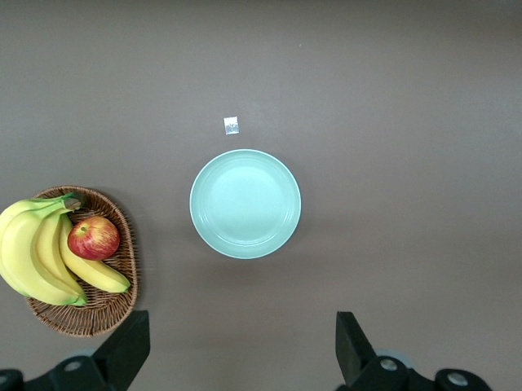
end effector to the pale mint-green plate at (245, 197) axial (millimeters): 420
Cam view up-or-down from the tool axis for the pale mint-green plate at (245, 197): up
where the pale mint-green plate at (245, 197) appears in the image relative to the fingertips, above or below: above
